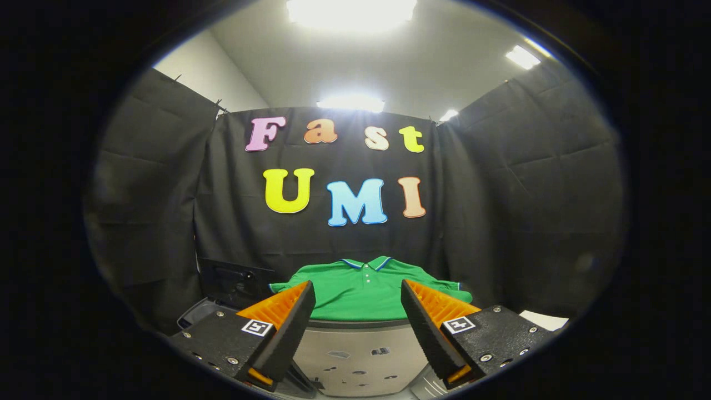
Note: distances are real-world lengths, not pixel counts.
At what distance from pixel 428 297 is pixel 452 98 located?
3340 millimetres

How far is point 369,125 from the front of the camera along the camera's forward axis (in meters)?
1.224

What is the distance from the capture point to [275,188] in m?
1.038

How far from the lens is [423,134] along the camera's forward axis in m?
1.251

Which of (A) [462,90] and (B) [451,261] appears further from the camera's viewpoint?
(A) [462,90]

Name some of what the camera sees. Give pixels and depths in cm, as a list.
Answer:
- green polo shirt (363, 289): 38.6 cm

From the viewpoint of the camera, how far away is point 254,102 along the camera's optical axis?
1784 millimetres

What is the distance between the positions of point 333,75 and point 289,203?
2.226 metres

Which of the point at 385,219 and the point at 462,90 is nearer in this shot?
the point at 385,219

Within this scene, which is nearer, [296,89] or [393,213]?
[393,213]

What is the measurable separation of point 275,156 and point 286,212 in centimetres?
43.7

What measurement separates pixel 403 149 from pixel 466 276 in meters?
1.029

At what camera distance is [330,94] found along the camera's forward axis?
2.283 metres

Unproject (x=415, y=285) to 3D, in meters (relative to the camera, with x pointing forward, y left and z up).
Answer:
(0.133, -0.045, -0.074)

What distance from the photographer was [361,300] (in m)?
0.334

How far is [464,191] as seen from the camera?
0.964 meters

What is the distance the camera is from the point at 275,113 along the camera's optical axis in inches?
43.13

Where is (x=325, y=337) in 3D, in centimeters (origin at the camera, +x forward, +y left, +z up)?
(23.8, 6.2, -26.5)
